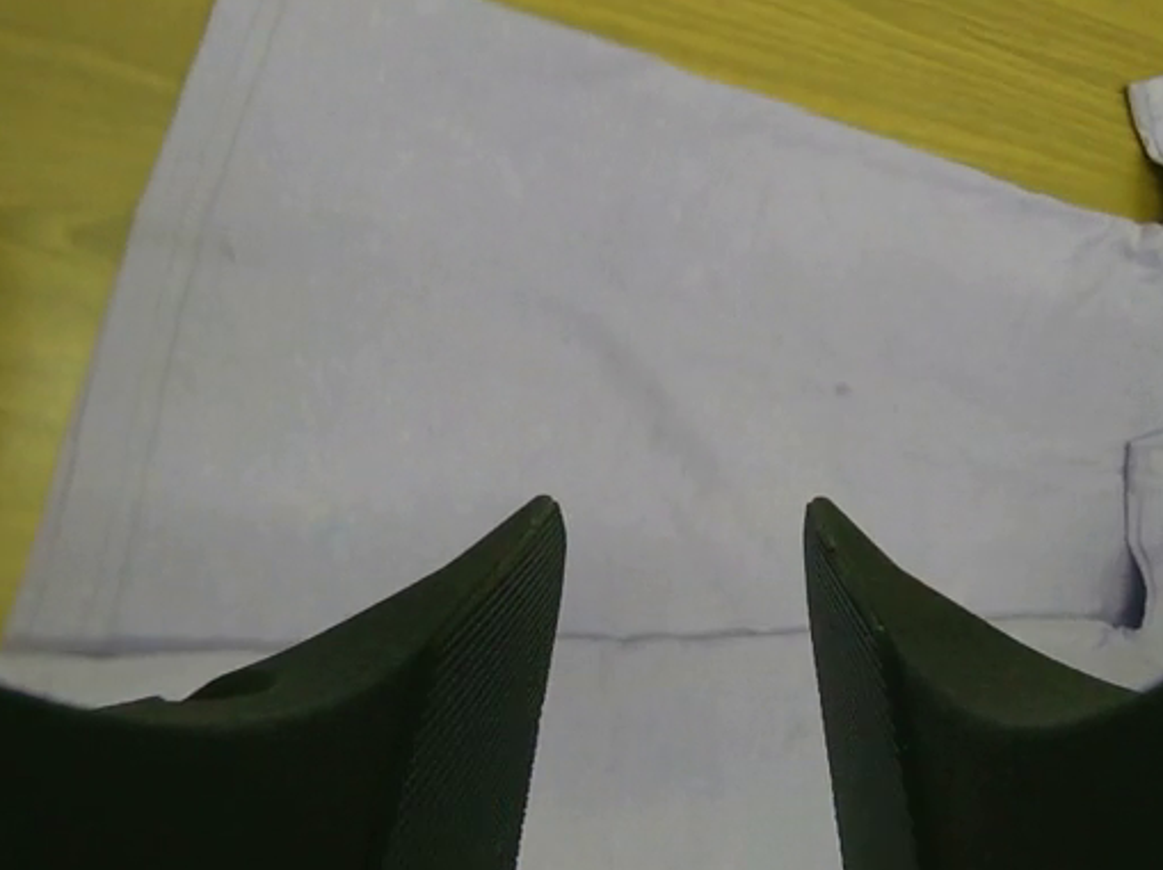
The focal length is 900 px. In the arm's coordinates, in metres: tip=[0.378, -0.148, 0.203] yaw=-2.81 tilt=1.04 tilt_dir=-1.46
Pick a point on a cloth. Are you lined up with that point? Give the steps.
Cloth: at (469, 259)
Going straight down, the gripper lands at: (522, 521)
Gap right in the image ≈ -0.022 m
Gap up in the image ≈ 0.094 m
Image right, in the arm's axes = (cos(yaw), sin(yaw)) = (cos(-2.81), sin(-2.81)) = (-0.946, -0.326)
Image up, in the arm's axes = (-sin(yaw), cos(yaw)) = (0.326, -0.946)
Move = gap right * image right + gap up * image up = -0.022 * (-0.946, -0.326) + 0.094 * (0.326, -0.946) = (0.051, -0.082) m
Goal = tip + move = (0.378, -0.148) + (0.051, -0.082) = (0.429, -0.230) m
Distance to move = sqrt(0.051^2 + (-0.082)^2) = 0.097 m
Lined up (within 0.02 m)? 0.097 >= 0.02, so no
